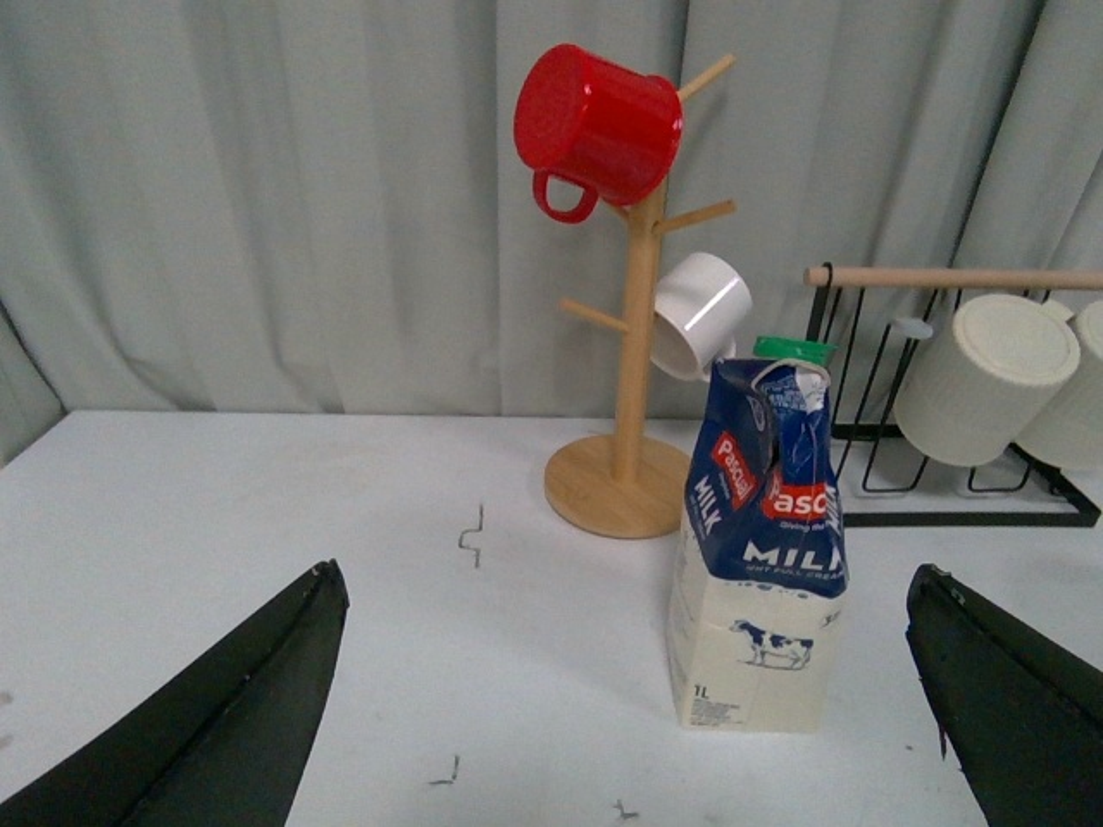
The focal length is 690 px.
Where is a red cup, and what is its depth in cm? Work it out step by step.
Position in the image: (595, 124)
Endpoints: (515, 114), (668, 170)
Apparent size = sqrt((668 - 515)^2 + (170 - 114)^2) = 163 px
True size ≈ 8.9 cm
Distance from the camera = focal length * true size / apparent size = 690 * 8.9 / 163 = 37.7 cm
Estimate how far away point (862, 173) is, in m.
0.505
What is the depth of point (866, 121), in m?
0.484
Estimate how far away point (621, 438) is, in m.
0.510
